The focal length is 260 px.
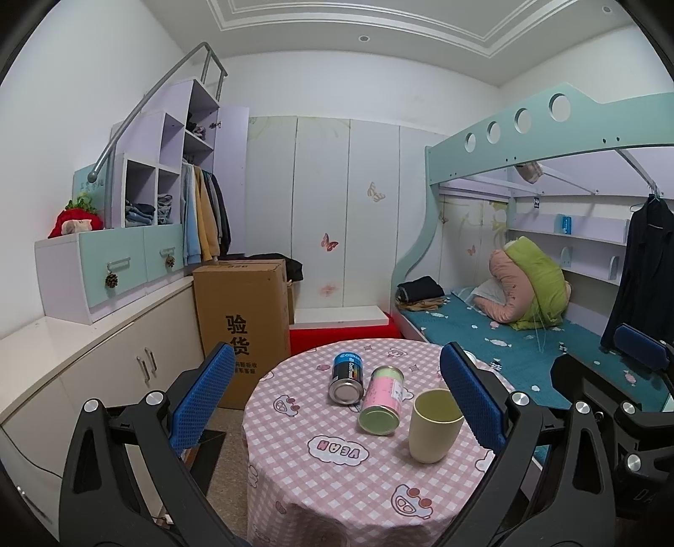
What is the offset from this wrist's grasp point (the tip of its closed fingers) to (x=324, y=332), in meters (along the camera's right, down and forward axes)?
(-0.082, 0.357, 1.471)

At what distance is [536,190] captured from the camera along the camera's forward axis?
1.58 m

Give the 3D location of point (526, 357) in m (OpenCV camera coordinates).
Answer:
(0.964, 0.444, 1.007)

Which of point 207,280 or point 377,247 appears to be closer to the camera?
point 207,280

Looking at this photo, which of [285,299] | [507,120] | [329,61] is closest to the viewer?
[507,120]

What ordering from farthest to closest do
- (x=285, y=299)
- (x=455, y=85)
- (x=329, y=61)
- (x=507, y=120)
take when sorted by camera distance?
(x=455, y=85) > (x=329, y=61) > (x=285, y=299) > (x=507, y=120)

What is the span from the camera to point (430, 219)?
6.347ft

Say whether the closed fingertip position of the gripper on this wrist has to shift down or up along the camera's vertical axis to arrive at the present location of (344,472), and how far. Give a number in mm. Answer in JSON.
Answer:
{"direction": "down", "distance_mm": 258}

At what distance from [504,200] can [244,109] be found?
2332 millimetres

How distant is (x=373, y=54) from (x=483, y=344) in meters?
2.41

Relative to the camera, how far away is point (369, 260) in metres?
1.97

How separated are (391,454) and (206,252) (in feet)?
4.30

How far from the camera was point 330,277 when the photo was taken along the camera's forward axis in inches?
76.98

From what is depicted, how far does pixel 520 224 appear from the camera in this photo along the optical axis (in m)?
1.87

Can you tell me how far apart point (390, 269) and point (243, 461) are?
1656 mm

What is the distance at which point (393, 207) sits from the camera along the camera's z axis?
75.27 inches

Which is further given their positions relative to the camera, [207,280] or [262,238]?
[262,238]

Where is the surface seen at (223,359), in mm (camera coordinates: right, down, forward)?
(-49, 39, 99)

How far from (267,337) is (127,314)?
70.7 cm

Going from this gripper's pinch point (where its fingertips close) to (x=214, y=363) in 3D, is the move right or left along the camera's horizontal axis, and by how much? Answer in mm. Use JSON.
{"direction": "left", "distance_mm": 49}

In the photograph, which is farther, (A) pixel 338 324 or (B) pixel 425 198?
(B) pixel 425 198

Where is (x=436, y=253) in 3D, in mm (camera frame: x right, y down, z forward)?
(804, -136, 2006)

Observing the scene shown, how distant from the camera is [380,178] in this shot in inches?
73.33

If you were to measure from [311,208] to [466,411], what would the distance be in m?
1.86

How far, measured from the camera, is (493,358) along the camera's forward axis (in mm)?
1058

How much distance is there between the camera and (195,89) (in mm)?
1146

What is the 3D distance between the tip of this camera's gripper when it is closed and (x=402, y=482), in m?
0.31
